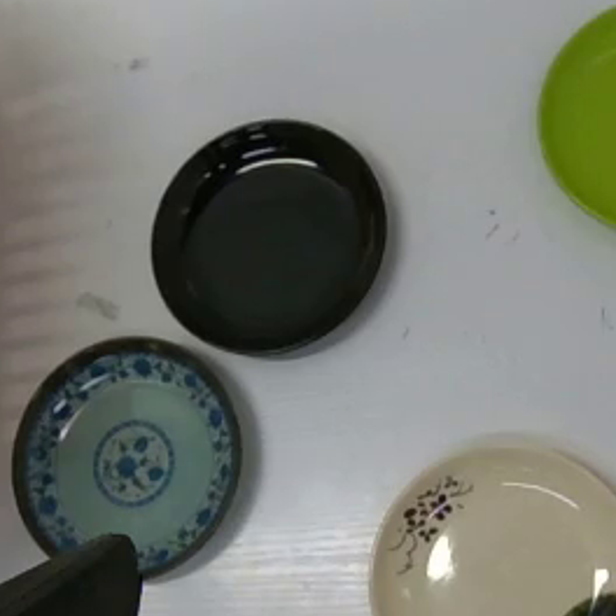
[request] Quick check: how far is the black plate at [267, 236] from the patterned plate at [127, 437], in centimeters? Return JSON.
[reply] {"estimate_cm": 15.2}
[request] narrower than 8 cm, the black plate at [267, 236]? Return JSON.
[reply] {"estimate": false}
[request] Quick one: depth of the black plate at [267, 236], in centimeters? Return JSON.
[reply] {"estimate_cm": 56.9}
